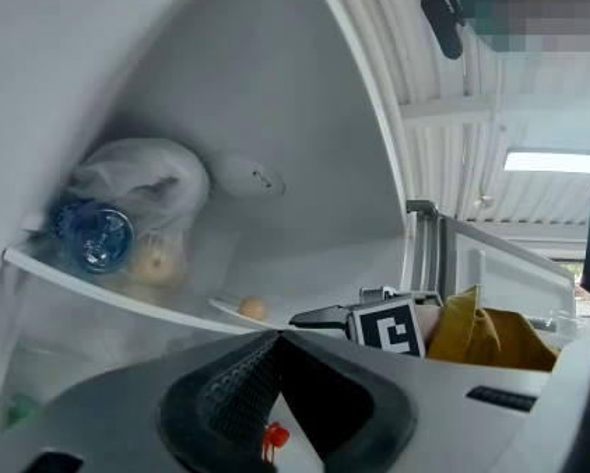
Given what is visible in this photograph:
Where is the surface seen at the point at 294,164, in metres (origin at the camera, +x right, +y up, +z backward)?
(0.000, 0.090, -0.253)

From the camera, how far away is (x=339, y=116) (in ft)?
0.59

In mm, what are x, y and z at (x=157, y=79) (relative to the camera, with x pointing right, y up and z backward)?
(-140, 162, -159)

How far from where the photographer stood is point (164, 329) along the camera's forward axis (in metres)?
0.39

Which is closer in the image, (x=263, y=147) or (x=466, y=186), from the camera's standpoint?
(x=263, y=147)

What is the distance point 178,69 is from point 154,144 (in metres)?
0.09

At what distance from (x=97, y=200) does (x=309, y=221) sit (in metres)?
0.32

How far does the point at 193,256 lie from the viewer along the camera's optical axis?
44.6 cm

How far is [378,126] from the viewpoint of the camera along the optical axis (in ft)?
0.59

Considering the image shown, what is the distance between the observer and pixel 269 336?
0.10 meters

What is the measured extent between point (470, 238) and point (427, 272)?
9.9cm

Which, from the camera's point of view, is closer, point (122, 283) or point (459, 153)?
point (122, 283)

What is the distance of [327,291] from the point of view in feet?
1.23

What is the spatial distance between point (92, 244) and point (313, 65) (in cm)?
24.5

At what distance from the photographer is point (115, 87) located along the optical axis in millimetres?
119

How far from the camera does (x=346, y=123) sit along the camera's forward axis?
0.605 feet

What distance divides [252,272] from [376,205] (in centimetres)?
32.0

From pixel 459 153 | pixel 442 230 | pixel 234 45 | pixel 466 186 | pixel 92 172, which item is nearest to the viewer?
pixel 234 45

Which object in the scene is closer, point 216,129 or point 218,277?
point 216,129

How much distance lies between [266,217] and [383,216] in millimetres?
225

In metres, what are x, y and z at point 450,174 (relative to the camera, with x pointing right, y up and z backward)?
(1.653, 0.640, -1.911)

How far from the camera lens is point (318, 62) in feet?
0.44

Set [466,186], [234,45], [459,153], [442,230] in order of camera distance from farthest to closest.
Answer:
[466,186], [459,153], [442,230], [234,45]
